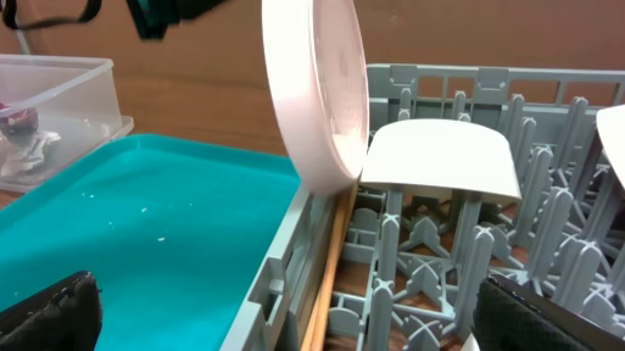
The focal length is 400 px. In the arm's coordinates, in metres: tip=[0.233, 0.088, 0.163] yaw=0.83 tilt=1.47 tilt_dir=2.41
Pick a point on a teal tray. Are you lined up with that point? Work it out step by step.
Teal tray: at (158, 216)
Going straight down, the gripper lands: below the image
Offset right in the image ≈ -0.142 m
Offset up in the image ≈ 0.246 m
Image right, in the arm's axes = (cos(yaw), sin(yaw)) = (cos(0.83), sin(0.83)) = (0.675, 0.738)
Image up, in the arm's axes = (-sin(yaw), cos(yaw)) = (-0.738, 0.675)
Move = offset right × image right + offset up × image up = -0.142 × (0.675, 0.738) + 0.246 × (-0.738, 0.675) = (-0.277, 0.061) m
Goal = tip + move = (0.233, 0.088) + (-0.277, 0.061) = (-0.044, 0.149) m
Length of the move = √((-0.277)² + 0.061²) = 0.284 m
Lined up (within 0.02 m)? 0.284 ≥ 0.02, so no
